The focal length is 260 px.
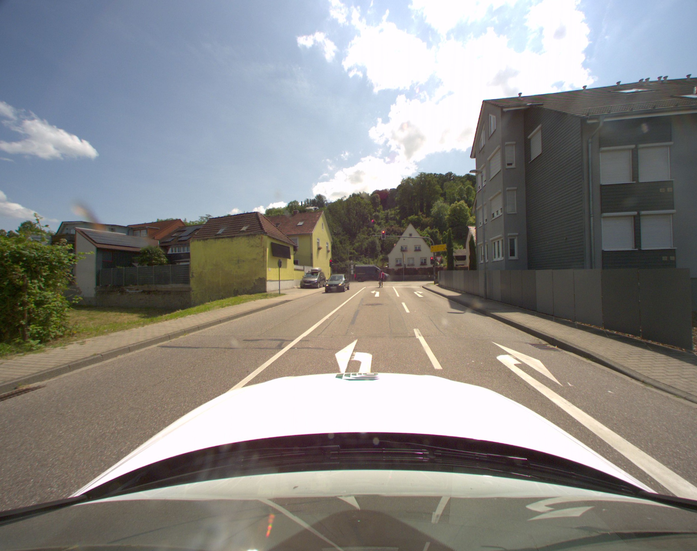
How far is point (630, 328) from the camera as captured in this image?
557cm

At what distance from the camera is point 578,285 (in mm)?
7075

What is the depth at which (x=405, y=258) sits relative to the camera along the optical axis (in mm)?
55197

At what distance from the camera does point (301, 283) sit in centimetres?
2735

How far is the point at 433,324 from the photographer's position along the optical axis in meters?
7.86

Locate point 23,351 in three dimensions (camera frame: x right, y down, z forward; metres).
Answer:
(-6.27, 1.45, 4.96)

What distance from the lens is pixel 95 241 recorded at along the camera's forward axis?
3021 cm

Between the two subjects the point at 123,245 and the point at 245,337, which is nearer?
the point at 245,337

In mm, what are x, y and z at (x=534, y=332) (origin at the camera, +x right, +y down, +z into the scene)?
(4516, 1449, 6507)

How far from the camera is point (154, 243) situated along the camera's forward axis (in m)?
38.3

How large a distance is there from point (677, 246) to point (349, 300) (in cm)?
1374

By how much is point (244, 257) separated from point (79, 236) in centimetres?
2570

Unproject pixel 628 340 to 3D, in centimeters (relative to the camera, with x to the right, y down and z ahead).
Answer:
(559, 134, 531)

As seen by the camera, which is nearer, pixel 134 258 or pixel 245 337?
pixel 245 337

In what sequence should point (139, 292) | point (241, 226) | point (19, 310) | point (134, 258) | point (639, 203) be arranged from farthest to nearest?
point (134, 258)
point (139, 292)
point (241, 226)
point (639, 203)
point (19, 310)

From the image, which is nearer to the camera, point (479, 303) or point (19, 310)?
point (19, 310)

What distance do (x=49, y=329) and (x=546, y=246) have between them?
18.1 m

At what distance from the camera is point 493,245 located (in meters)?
17.0

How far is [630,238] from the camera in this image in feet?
34.1

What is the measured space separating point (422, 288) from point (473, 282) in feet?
27.5

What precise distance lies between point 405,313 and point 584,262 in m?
7.76

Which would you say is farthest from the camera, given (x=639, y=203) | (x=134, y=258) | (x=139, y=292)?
(x=134, y=258)

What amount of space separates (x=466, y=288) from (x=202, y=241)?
71.2ft
